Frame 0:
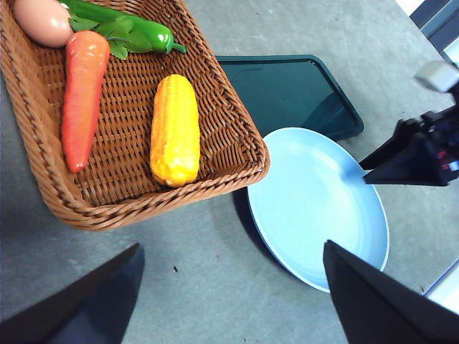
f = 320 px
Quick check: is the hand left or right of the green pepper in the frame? Right
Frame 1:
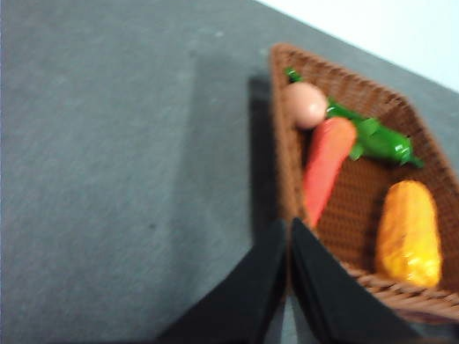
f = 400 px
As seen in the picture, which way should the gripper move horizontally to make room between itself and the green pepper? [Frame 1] Left
